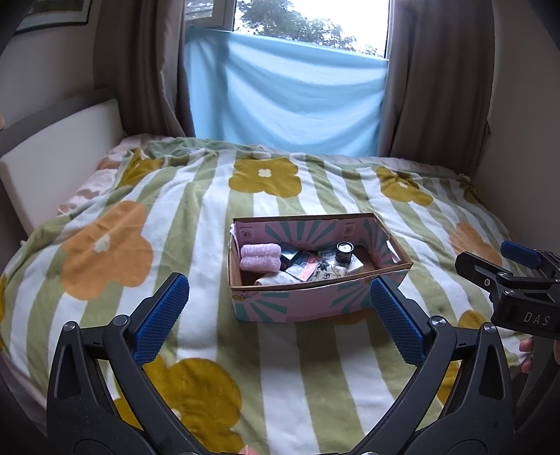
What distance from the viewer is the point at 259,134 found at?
3.728 ft

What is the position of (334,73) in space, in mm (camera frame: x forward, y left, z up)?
(932, -281, 735)

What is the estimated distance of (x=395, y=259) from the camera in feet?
1.22

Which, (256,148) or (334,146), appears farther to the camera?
(334,146)

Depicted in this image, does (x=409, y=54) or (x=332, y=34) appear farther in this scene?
(x=332, y=34)

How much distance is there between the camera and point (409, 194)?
734 millimetres

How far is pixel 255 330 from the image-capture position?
13.12 inches

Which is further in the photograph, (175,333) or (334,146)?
(334,146)

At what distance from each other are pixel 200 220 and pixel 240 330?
0.931 feet

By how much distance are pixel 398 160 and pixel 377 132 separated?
25.4cm

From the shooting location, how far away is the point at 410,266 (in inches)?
13.05

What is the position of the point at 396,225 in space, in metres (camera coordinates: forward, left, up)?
(0.603, -0.359, -0.035)

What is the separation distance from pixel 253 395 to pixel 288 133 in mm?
1155

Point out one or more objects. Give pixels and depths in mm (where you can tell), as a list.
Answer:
- white headboard [53, 165]
- blue sheet [291, 95]: 1009 mm
- pink rolled cloth [261, 260]: 387 mm
- black round jar [345, 250]: 417 mm
- flowered bed blanket [175, 217]: 486 mm

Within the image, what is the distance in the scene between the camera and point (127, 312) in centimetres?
30.2

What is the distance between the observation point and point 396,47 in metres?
0.69

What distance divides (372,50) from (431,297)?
1.22 m

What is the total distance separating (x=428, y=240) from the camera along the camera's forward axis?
1.708 ft
